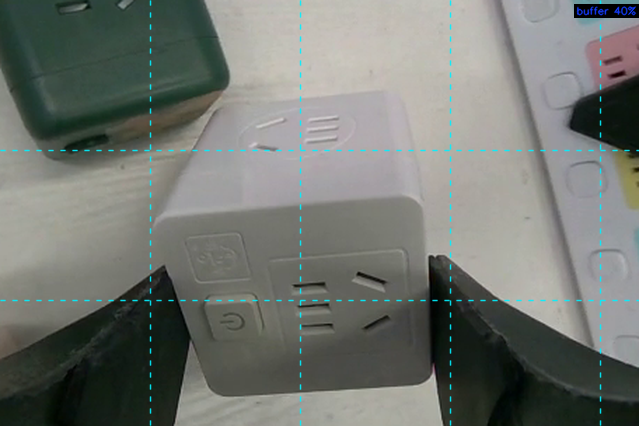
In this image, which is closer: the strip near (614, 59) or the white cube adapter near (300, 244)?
The white cube adapter.
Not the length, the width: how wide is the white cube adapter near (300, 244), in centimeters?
5.5 centimeters.
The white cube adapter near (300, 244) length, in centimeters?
7.8 centimeters.
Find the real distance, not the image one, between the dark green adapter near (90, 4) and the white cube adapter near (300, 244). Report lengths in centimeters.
8.7 centimeters.
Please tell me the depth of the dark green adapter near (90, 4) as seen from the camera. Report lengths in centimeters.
14.2 centimeters.
